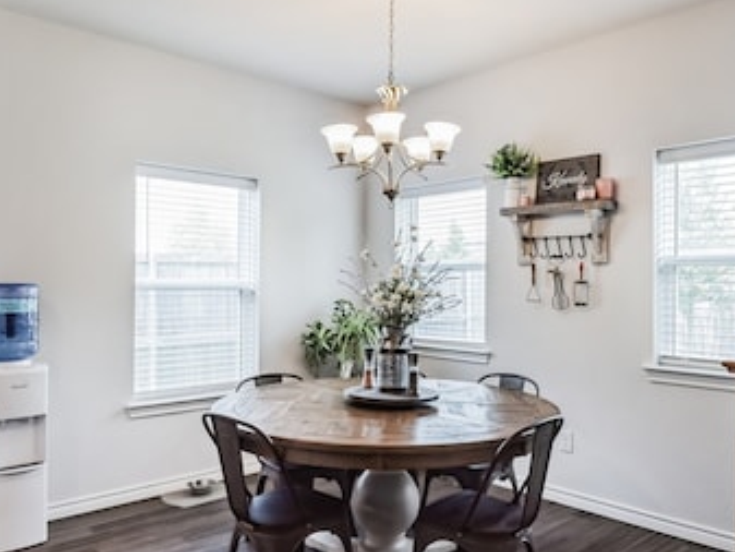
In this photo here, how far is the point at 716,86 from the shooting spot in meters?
3.33

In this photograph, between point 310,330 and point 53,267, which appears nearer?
point 53,267

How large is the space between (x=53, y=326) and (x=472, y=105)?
3043mm

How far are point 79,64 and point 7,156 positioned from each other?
69 cm

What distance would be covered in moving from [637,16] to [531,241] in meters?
1.42

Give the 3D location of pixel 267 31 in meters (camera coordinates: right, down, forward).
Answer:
(-0.58, -1.43, 3.85)

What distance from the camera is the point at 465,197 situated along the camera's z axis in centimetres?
470

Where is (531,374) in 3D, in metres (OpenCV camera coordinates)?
(1.07, 0.64, 4.16)

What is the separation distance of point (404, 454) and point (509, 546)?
520 millimetres

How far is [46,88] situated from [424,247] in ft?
8.75

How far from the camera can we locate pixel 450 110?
4.72 m

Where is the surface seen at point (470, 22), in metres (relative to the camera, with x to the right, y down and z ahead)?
(0.59, -1.44, 3.70)

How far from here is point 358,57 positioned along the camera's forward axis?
427cm

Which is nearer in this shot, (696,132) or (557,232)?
(696,132)

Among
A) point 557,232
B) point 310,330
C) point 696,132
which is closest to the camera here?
point 696,132

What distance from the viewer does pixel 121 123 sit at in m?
4.02

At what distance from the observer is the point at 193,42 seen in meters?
4.03

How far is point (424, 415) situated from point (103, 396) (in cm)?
220

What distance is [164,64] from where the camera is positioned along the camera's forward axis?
419 centimetres

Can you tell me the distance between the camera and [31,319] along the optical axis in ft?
11.6

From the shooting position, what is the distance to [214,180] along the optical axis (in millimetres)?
4486

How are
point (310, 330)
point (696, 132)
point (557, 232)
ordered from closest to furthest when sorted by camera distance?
point (696, 132), point (557, 232), point (310, 330)
